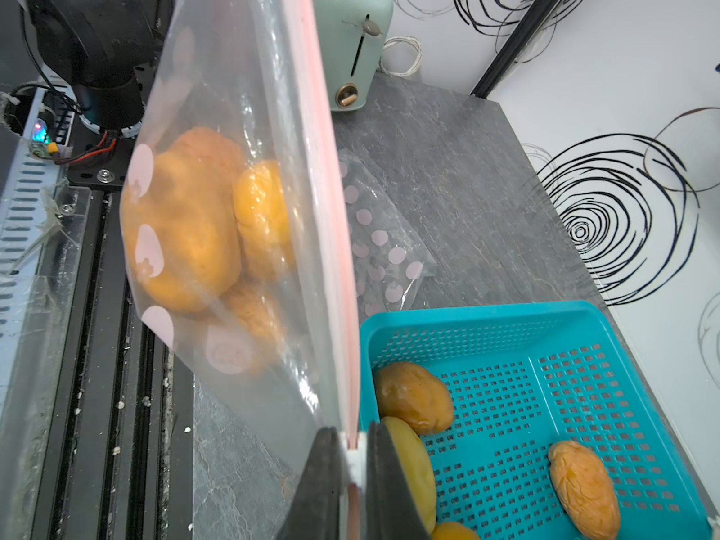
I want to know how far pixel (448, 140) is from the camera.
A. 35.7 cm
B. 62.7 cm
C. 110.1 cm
B
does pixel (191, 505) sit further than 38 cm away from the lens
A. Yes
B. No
B
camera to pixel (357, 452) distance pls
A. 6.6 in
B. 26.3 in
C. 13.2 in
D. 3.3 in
D
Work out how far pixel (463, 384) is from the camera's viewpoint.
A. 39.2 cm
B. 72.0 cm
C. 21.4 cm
A
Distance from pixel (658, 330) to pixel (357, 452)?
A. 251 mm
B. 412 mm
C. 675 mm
C
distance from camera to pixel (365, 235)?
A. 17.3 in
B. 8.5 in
A
